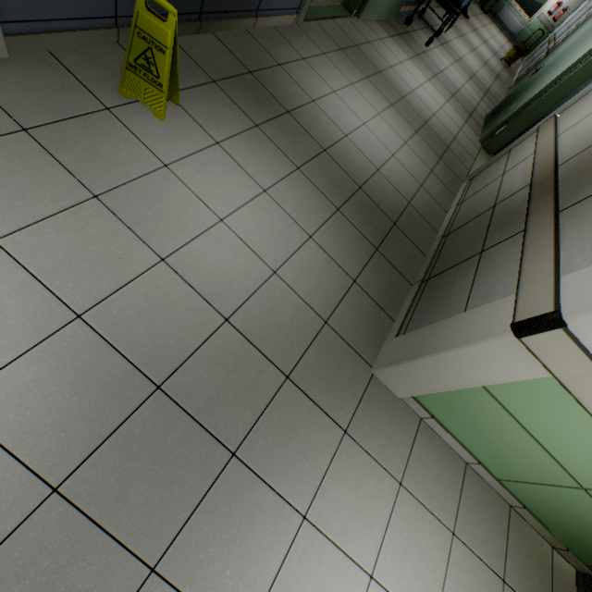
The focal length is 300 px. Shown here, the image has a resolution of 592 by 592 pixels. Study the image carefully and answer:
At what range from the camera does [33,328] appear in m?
1.30

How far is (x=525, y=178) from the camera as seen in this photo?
2.62 metres

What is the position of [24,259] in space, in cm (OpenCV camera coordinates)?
(-127, -17, 139)

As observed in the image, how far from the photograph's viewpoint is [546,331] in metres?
1.24

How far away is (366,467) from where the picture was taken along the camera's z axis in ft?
5.93

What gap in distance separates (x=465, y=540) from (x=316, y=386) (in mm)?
1432

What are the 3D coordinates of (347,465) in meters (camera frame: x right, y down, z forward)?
(0.30, 1.00, 1.75)

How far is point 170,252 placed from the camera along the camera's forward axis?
5.71ft

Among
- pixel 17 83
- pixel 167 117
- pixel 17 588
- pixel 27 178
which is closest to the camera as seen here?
pixel 17 588

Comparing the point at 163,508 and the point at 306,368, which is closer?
the point at 163,508

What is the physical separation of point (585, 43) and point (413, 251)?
456 centimetres

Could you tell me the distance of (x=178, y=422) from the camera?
1427mm

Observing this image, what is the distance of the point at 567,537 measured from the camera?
215 centimetres

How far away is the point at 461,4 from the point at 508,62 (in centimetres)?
620

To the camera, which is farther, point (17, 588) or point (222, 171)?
point (222, 171)

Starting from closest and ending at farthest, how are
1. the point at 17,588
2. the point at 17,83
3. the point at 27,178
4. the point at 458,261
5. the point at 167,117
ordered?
the point at 17,588 < the point at 27,178 < the point at 17,83 < the point at 167,117 < the point at 458,261

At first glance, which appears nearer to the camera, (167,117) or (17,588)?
(17,588)

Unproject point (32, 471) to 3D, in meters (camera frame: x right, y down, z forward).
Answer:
(-1.01, 0.67, 1.14)

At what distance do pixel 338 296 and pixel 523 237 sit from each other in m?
1.22

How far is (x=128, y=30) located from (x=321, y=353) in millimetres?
2706

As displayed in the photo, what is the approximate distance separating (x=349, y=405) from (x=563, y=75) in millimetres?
5704

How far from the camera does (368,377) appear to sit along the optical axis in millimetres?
2078

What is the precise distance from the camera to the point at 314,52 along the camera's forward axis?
11.8 ft
